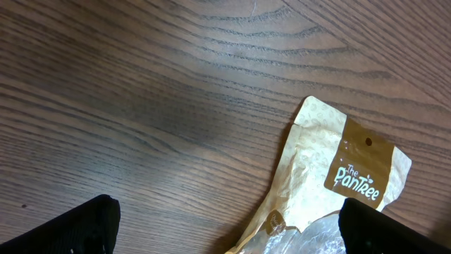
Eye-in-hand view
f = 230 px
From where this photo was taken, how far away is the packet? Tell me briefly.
About 0.195 m.

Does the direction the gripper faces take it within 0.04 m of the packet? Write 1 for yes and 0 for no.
0

